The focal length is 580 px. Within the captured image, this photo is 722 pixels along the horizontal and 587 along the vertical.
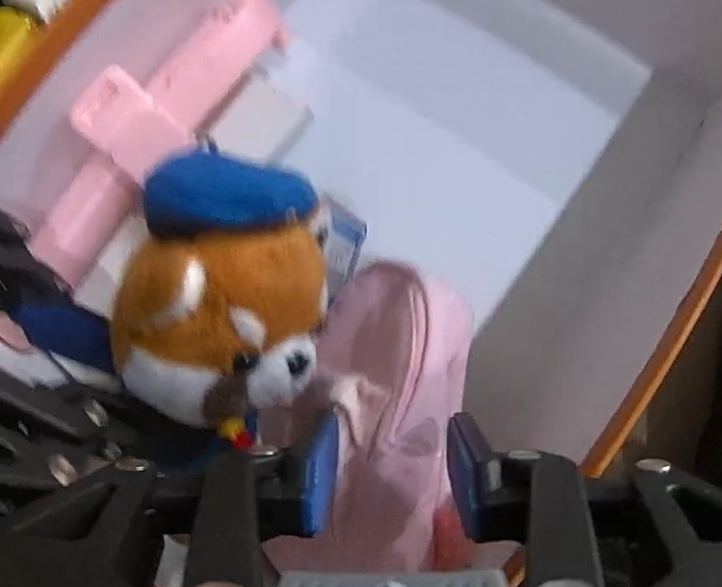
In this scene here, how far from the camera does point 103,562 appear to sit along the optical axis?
0.060 m

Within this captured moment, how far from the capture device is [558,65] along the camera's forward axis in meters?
0.275

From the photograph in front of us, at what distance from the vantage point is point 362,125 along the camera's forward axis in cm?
27.2

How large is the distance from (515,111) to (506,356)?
120 millimetres

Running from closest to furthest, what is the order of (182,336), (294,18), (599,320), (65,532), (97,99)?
(65,532)
(182,336)
(97,99)
(599,320)
(294,18)

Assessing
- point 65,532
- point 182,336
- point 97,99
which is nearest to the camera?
point 65,532

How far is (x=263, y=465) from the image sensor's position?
0.097 meters

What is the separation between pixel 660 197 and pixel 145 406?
0.817 ft

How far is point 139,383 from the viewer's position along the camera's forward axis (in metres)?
0.156

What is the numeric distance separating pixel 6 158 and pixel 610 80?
28.3cm

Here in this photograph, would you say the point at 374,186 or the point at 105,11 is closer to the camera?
the point at 105,11

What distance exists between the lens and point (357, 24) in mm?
281

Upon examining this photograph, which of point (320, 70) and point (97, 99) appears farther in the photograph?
point (320, 70)

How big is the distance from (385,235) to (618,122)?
135mm

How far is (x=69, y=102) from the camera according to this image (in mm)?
192

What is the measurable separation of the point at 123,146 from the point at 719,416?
0.285 meters

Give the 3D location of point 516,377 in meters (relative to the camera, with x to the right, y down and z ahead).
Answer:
(0.069, 0.037, 0.251)

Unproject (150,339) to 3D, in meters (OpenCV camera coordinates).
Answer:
(-0.059, 0.013, 0.156)

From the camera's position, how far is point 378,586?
5.9 centimetres

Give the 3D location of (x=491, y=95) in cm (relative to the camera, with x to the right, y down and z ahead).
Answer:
(6.4, -9.8, 27.3)

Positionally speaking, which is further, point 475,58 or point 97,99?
point 475,58

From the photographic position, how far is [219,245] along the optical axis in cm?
15.9
